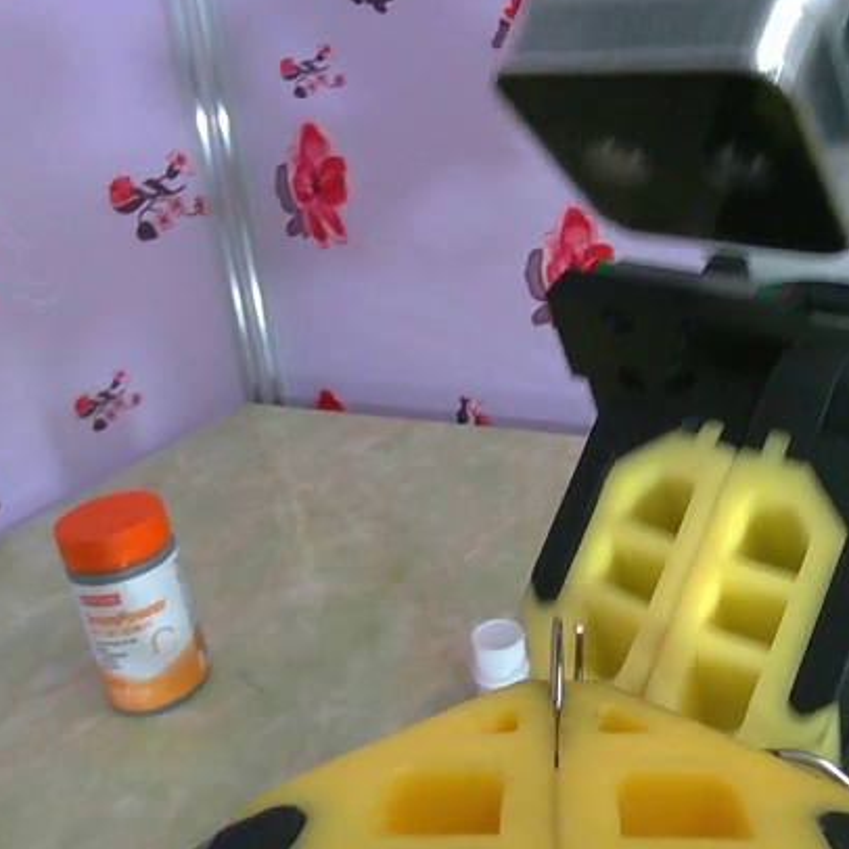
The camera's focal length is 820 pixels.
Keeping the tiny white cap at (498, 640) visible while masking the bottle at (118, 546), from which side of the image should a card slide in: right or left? left
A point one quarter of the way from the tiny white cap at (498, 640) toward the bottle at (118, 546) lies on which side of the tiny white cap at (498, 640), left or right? left
